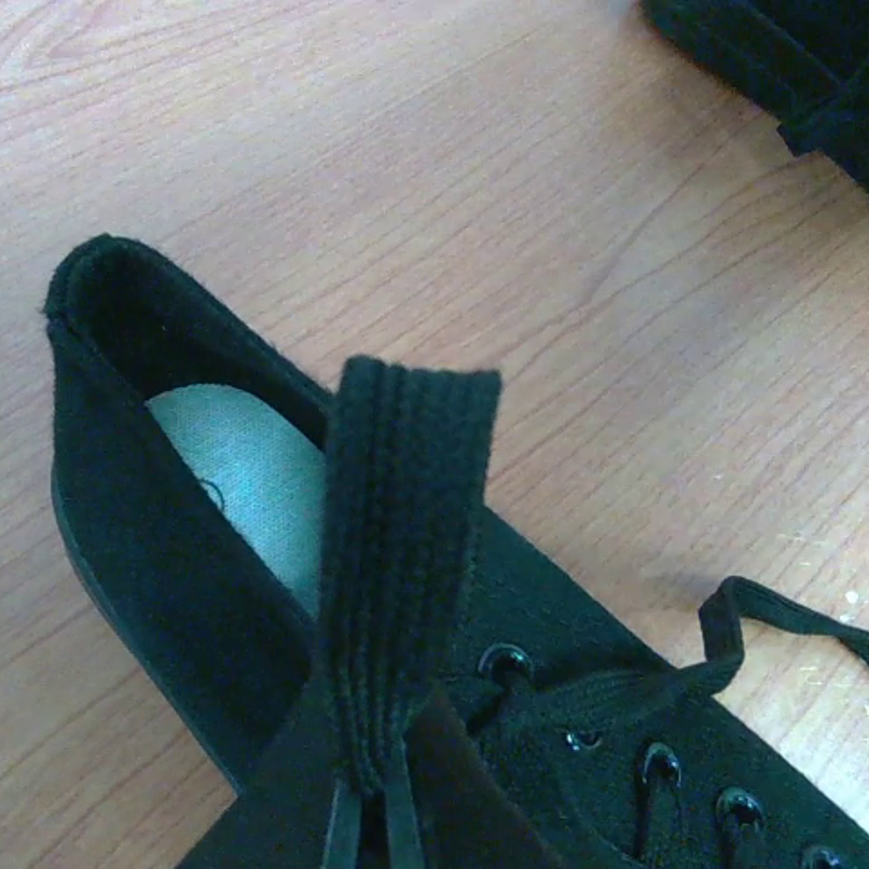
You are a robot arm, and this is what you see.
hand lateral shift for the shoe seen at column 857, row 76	6 inches right
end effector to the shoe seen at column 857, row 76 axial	7 inches
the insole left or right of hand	Left
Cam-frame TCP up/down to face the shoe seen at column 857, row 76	Up
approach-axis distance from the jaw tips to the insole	3 inches
